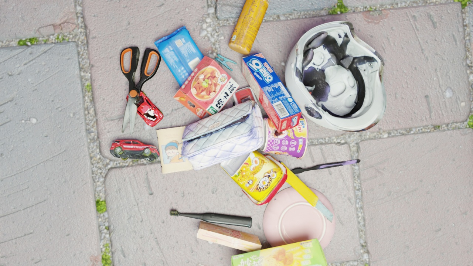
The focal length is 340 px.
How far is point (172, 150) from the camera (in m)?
0.857
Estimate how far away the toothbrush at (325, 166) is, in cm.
88.9
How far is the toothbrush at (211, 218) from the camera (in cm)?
87.2
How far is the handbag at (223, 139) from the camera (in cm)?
79.5
